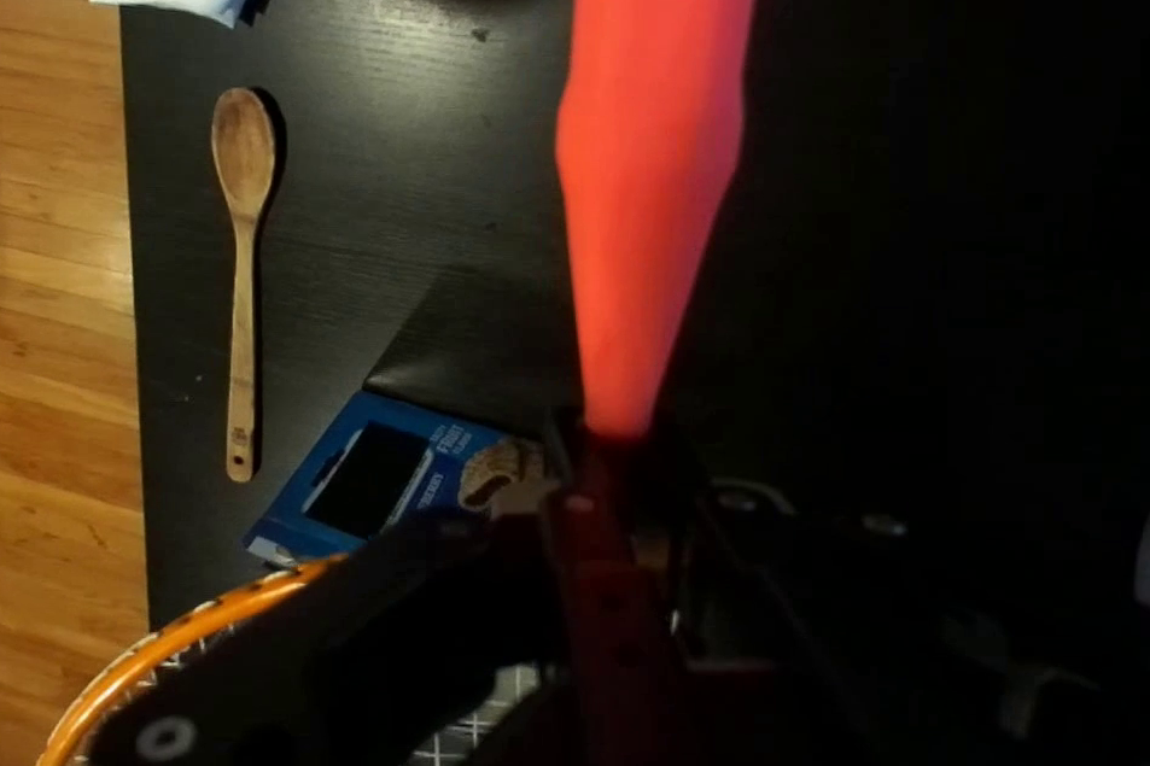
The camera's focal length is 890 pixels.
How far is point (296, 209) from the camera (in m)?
0.609
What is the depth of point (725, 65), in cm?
12.8
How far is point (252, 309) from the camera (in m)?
0.643
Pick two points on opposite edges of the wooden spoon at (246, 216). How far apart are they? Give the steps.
Physical span ≈ 25.3 cm
Endpoints: (241, 88), (256, 428)
Span in pixels = sqrt((256 - 241)^2 + (428 - 88)^2) = 340 px
